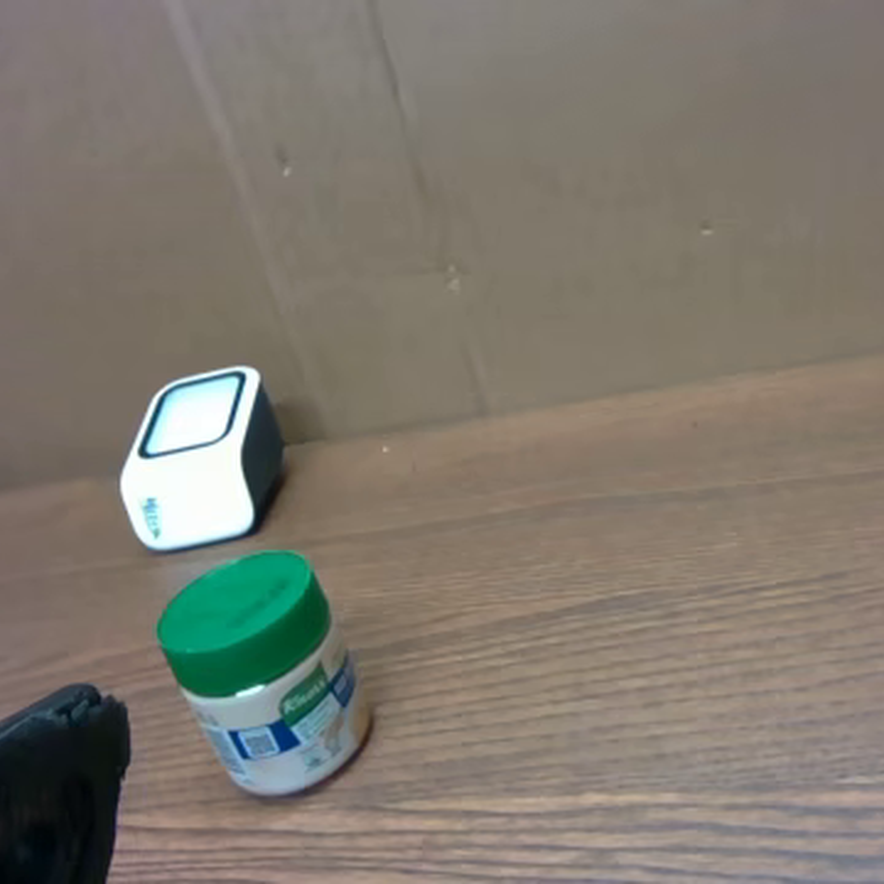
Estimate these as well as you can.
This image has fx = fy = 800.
Operator: If you measured the green-lidded jar at pixel (259, 659) with a tape, what would you get along its longest side?
1) 15.1 cm
2) 23.0 cm
3) 9.9 cm
Robot: 3) 9.9 cm
Operator: What would you say the width of the green-lidded jar at pixel (259, 659) is?
1) 6.4 cm
2) 14.1 cm
Robot: 1) 6.4 cm
Operator: How far does the green-lidded jar at pixel (259, 659) lie from the point of view of this shot?
1) 30.5 cm
2) 72.3 cm
3) 111.3 cm
4) 47.0 cm
Robot: 1) 30.5 cm
